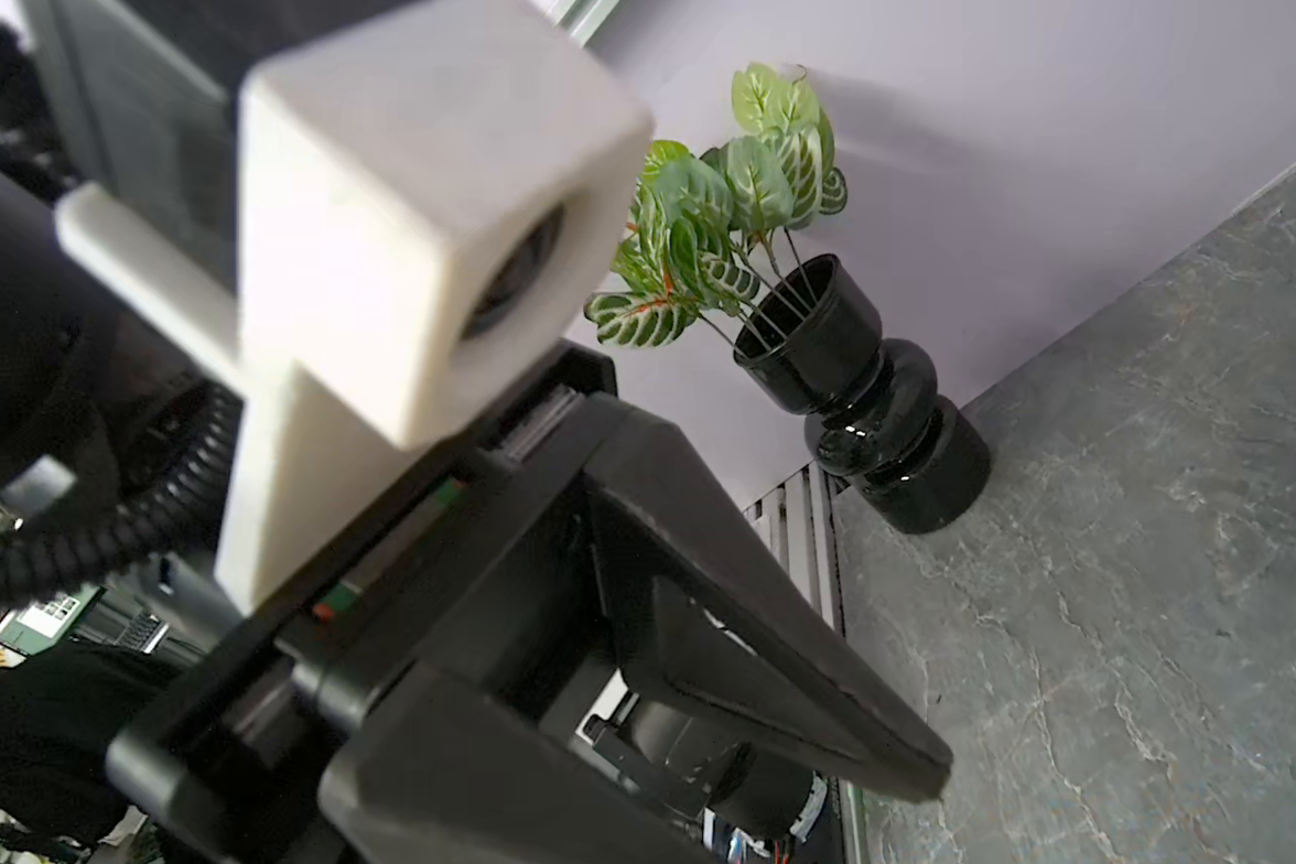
Operator: The black vase at (887,434), length end to end? Roughly is fine.
Robot: 0.19 m
Operator: Looking at the black vase at (887,434), how wide is it? Roughly is fine.
Robot: 0.10 m
Operator: In this picture, how far from the camera is the black vase at (887,434)? Roughly is fine.
Robot: 0.49 m
